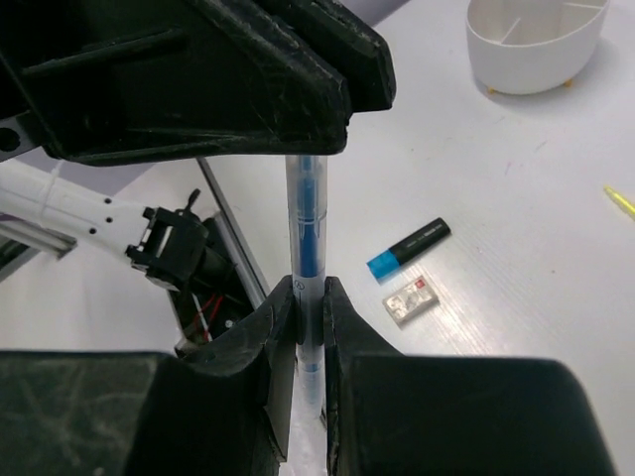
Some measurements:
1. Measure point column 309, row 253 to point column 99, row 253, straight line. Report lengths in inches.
About 27.0in.
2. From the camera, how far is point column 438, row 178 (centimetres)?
Somewhere near 49.8cm.
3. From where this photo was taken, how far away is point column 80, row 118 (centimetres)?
10.2cm or so.
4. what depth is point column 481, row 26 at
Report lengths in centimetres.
Depth: 48.5cm.
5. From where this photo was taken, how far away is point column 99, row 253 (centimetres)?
I'd say 67.3cm.
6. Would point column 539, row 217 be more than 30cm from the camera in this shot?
Yes
